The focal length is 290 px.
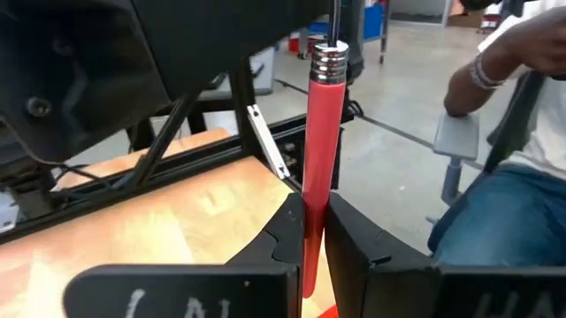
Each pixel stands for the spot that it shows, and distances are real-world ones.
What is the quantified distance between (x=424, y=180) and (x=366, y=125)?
80.6 centimetres

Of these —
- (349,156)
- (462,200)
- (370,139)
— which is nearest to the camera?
(462,200)

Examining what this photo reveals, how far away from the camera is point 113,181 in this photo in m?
0.501

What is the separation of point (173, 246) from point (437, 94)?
304.9 cm

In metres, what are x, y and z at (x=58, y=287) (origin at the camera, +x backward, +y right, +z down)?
(-0.347, -0.278, 0.154)

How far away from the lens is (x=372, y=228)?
76 millimetres

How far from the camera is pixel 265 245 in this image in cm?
6.7

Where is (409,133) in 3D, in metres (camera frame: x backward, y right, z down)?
(-2.191, 0.954, -0.214)

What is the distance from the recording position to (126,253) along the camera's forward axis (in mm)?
387

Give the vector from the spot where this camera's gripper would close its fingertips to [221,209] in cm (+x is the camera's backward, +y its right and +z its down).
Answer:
(-34.3, -11.1, 5.7)

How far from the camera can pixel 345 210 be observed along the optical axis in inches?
3.50

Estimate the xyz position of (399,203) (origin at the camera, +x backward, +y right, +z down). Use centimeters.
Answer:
(-155.9, 62.1, 22.9)

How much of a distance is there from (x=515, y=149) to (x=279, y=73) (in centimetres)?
356.6

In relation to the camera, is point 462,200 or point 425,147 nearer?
point 462,200

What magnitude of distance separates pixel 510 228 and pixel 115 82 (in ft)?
2.403

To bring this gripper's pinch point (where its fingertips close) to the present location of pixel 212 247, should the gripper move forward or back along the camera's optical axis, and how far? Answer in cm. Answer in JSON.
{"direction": "forward", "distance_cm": 27.7}

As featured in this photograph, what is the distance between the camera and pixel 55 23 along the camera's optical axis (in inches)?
2.71

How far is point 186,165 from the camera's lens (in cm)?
54.0

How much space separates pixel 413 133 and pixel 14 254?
7.464 ft

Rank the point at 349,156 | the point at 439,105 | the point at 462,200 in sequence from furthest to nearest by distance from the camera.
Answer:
the point at 439,105, the point at 349,156, the point at 462,200

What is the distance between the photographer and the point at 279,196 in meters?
0.472

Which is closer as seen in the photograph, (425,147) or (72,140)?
(72,140)

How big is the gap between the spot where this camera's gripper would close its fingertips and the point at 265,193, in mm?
374

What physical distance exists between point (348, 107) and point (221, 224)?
16.44 inches

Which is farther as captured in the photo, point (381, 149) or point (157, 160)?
point (381, 149)

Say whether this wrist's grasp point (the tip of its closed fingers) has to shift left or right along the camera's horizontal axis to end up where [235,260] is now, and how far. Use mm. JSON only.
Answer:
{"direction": "left", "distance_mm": 21}

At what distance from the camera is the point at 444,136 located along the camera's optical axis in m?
0.683
